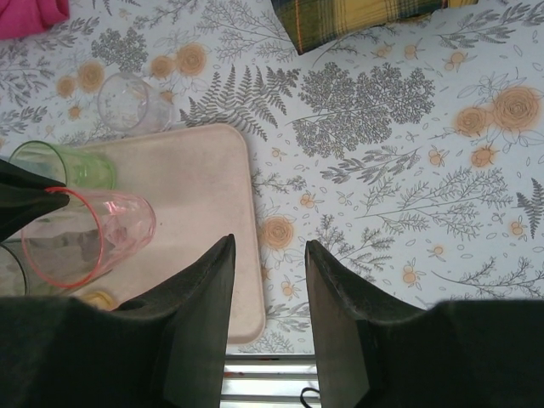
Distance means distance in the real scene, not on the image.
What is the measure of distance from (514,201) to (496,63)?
0.469 ft

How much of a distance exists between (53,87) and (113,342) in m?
0.53

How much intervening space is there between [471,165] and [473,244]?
0.08m

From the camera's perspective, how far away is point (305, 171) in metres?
0.39

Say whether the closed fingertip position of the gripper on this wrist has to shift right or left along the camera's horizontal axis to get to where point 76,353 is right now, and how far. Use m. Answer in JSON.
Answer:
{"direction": "left", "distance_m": 0.020}

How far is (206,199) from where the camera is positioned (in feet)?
1.36

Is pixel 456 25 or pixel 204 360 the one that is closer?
pixel 204 360

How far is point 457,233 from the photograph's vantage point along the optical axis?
35.5 centimetres

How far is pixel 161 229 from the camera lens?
429 millimetres

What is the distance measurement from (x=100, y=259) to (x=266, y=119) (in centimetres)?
23.1

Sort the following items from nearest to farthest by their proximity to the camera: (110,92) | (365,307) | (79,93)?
(365,307) < (110,92) < (79,93)

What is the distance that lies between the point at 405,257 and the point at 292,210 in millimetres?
136

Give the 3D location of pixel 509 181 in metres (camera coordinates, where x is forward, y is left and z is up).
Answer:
(0.341, -0.243, 0.022)

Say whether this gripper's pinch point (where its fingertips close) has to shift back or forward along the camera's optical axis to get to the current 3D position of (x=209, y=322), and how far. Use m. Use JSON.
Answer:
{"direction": "back", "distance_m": 0.060}

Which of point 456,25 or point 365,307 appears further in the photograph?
point 456,25

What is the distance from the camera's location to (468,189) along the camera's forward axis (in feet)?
1.15

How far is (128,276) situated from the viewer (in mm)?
444

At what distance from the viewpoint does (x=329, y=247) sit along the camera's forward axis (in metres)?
0.39

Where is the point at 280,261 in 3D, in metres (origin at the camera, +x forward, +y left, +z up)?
(0.400, -0.008, -0.070)

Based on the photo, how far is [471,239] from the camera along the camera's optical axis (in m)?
0.35

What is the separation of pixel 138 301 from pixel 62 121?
1.579 ft

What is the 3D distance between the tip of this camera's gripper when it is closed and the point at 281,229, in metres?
0.25

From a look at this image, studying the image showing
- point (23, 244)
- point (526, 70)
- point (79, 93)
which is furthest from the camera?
point (79, 93)

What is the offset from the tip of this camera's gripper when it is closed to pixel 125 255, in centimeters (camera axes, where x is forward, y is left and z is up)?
(16.1, 13.6, -3.0)

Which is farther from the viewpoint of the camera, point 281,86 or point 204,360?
point 281,86

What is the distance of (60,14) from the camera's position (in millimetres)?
436

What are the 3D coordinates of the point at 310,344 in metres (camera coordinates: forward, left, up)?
(0.398, -0.044, -0.170)
